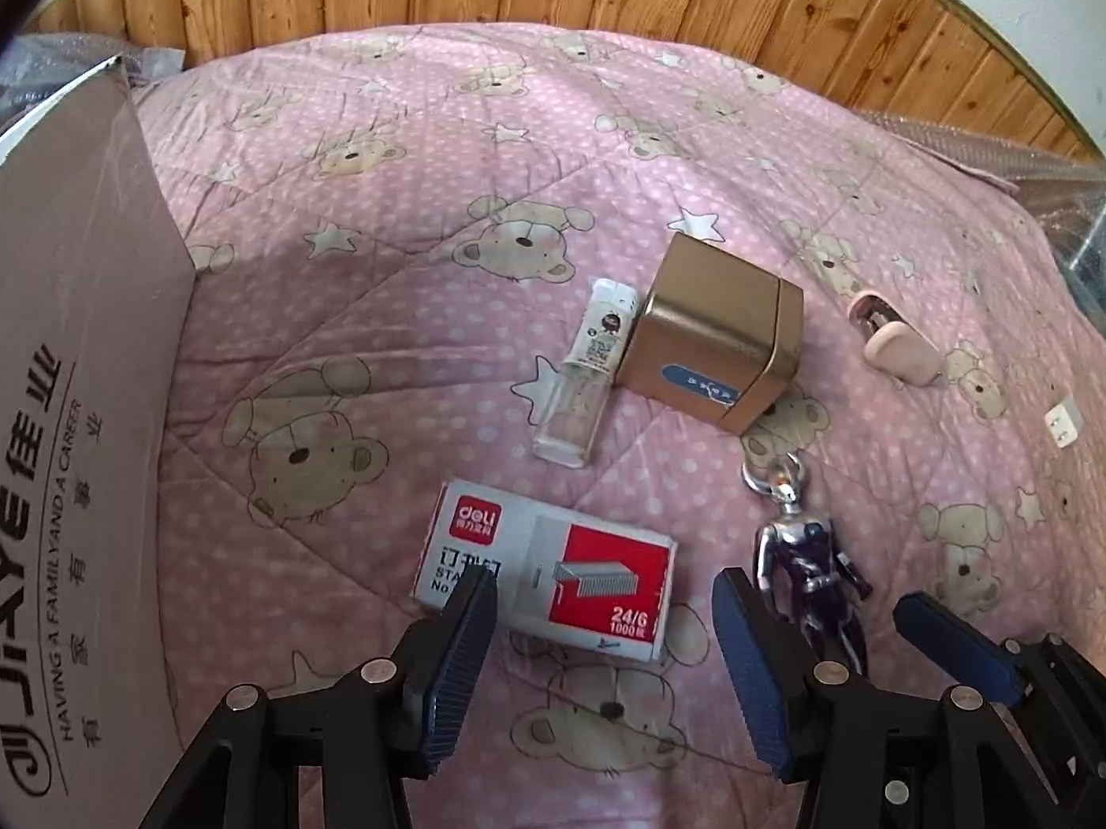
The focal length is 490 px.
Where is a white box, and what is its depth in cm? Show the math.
Pixel: (586, 581)
Edges: (427, 538), (667, 604)
Size in the image = sqrt((667 - 427)**2 + (604 - 538)**2) = 249 px
Physical size ~ 6.9 cm
Depth = focal length * physical size / size in the image = 490 * 6.9 / 249 = 13.6 cm
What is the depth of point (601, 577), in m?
0.131
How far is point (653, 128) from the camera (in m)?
0.266
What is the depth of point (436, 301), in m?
0.176
